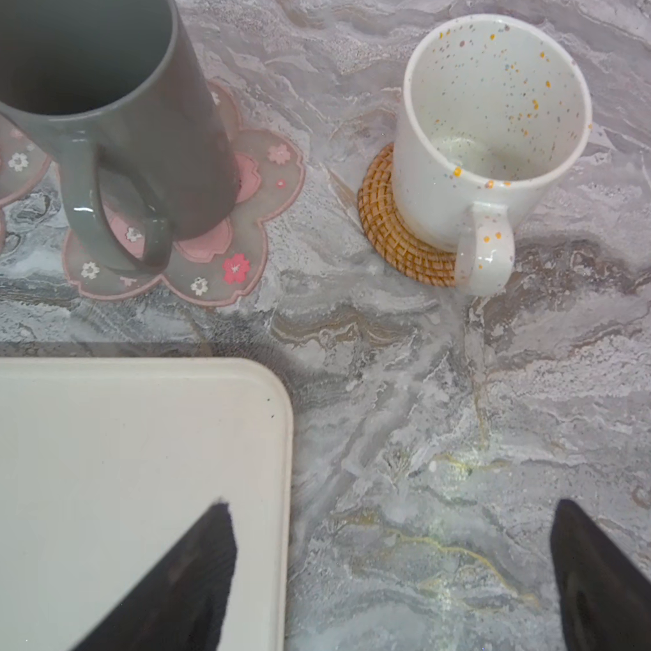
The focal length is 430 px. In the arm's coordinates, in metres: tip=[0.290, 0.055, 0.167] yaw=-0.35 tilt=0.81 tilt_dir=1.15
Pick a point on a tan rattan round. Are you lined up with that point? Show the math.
Tan rattan round: at (396, 232)
Where the gripper would land, going straight down: (362, 476)
Gap right in the image ≈ 0.019 m
Gap up in the image ≈ 0.137 m
Image right, in the arm's axes = (cos(yaw), sin(yaw)) = (cos(-0.35), sin(-0.35)) = (0.939, -0.343)
Image up, in the arm's axes = (-sin(yaw), cos(yaw)) = (0.343, 0.939)
Move = gap right × image right + gap up × image up = 0.019 × (0.939, -0.343) + 0.137 × (0.343, 0.939) = (0.065, 0.122) m
Target = tip + move = (0.290, 0.055) + (0.065, 0.122) = (0.355, 0.177) m
Length of the move = √(0.065² + 0.122²) = 0.138 m
Lined up (within 0.02 m)? 0.138 ≥ 0.02, so no
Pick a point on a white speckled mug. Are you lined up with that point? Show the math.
White speckled mug: at (489, 125)
Where the gripper would land, going straight down: (362, 476)
Gap right in the image ≈ 0.076 m
Gap up in the image ≈ 0.195 m
Image right, in the arm's axes = (cos(yaw), sin(yaw)) = (cos(-0.35), sin(-0.35)) = (0.939, -0.343)
Image up, in the arm's axes = (-sin(yaw), cos(yaw)) = (0.343, 0.939)
Move = gap right × image right + gap up × image up = 0.076 × (0.939, -0.343) + 0.195 × (0.343, 0.939) = (0.138, 0.157) m
Target = tip + move = (0.290, 0.055) + (0.138, 0.157) = (0.428, 0.212) m
Length of the move = √(0.138² + 0.157²) = 0.209 m
Lined up (within 0.02 m)? 0.209 ≥ 0.02, so no
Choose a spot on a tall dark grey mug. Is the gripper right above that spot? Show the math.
Tall dark grey mug: at (103, 85)
Where the gripper would land, going straight down: (362, 476)
Gap right in the image ≈ -0.142 m
Gap up in the image ≈ 0.185 m
Image right, in the arm's axes = (cos(yaw), sin(yaw)) = (cos(-0.35), sin(-0.35)) = (0.939, -0.343)
Image up, in the arm's axes = (-sin(yaw), cos(yaw)) = (0.343, 0.939)
Move = gap right × image right + gap up × image up = -0.142 × (0.939, -0.343) + 0.185 × (0.343, 0.939) = (-0.070, 0.222) m
Target = tip + move = (0.290, 0.055) + (-0.070, 0.222) = (0.220, 0.277) m
Length of the move = √((-0.070)² + 0.222²) = 0.233 m
Lined up (within 0.02 m)? 0.233 ≥ 0.02, so no
